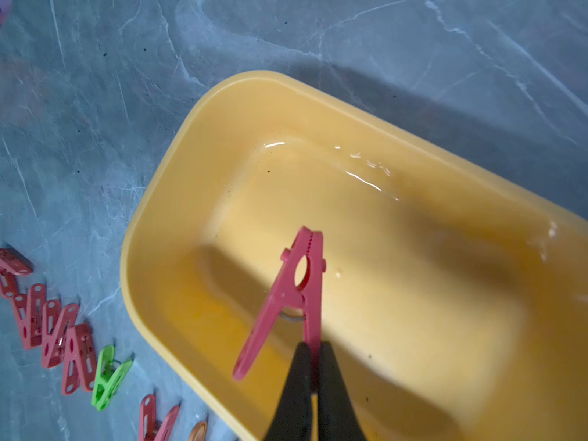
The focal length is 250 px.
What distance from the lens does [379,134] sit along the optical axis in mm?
125

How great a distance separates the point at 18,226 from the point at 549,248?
0.46m

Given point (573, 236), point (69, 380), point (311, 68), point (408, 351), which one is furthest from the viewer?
point (69, 380)

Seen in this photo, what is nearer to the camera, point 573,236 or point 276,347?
point 573,236

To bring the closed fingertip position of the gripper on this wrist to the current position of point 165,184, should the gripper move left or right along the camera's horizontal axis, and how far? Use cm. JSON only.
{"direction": "left", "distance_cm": 8.5}

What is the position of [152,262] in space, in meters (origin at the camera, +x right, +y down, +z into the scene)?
(-0.093, 0.025, 0.168)

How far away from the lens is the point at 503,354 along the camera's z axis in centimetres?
14.7

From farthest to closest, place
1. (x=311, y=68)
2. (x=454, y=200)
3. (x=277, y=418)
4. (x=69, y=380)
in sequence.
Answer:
1. (x=69, y=380)
2. (x=311, y=68)
3. (x=454, y=200)
4. (x=277, y=418)

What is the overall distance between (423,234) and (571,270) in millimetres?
71

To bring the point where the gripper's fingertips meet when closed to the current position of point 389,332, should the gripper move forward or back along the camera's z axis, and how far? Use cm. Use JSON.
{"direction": "forward", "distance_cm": 7.1}

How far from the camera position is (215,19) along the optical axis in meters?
0.24

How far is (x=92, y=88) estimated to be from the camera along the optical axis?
10.87 inches

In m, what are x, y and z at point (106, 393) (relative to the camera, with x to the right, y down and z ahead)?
(-0.160, 0.138, 0.223)

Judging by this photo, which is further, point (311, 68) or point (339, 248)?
point (311, 68)

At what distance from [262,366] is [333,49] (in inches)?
9.08

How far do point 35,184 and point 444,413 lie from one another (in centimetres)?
42.9

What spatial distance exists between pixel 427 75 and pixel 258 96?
0.418ft

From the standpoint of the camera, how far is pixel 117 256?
246 millimetres

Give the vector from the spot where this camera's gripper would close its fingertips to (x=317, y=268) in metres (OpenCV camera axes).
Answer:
(0.004, -0.031, 0.003)

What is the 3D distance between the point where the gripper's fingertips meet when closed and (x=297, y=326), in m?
0.09

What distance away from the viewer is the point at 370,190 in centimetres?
18.0

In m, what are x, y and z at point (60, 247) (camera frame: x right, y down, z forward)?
(-0.239, 0.025, 0.268)

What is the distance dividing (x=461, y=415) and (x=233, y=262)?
0.595 ft

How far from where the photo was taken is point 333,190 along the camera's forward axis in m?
0.19

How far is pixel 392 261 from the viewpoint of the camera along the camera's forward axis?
17.0 centimetres

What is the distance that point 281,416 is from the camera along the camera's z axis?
0.06 m

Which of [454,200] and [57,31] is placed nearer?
[454,200]
